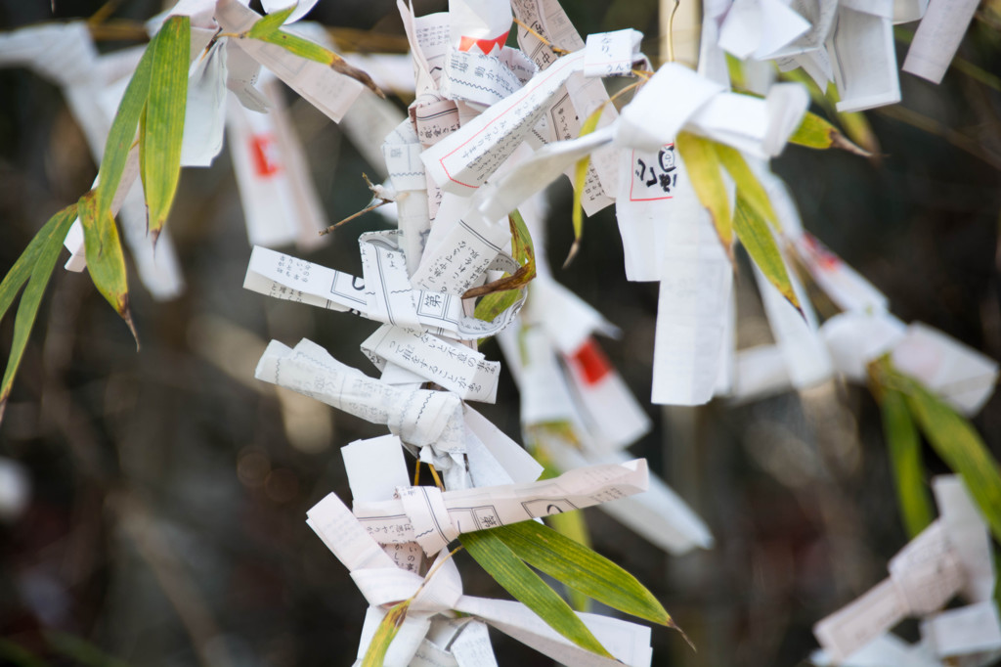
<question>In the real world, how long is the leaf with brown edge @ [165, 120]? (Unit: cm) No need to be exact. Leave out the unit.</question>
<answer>9</answer>
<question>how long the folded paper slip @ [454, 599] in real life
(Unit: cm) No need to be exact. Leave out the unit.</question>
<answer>14</answer>
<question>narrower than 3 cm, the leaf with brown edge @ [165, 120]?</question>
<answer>Yes</answer>
